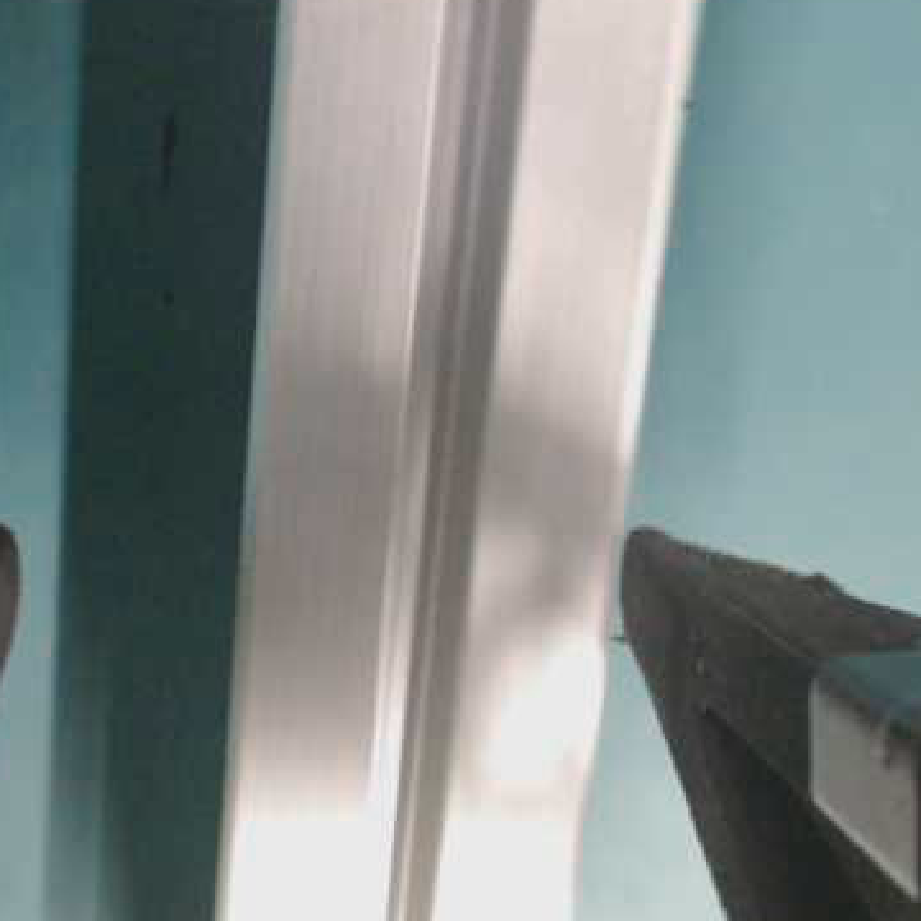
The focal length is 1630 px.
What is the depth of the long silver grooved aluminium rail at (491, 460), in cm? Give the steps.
Real size ≈ 3.0 cm
Edges: (253, 444), (628, 470)
Apparent size = sqrt((628 - 253)^2 + (470 - 444)^2) = 376 px
Distance from the camera = focal length * real size / apparent size = 1630 * 3.0 / 376 = 13.0 cm
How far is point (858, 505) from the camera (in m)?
0.18
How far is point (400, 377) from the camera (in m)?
0.13
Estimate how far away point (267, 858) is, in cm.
13.4
